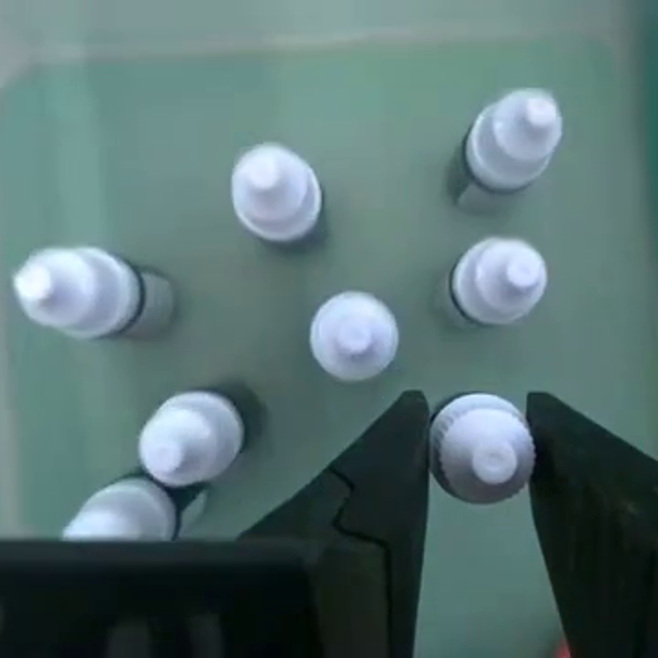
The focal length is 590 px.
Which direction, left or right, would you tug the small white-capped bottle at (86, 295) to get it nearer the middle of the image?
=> right
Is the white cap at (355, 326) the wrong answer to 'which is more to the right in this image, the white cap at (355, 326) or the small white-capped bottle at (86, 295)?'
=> no
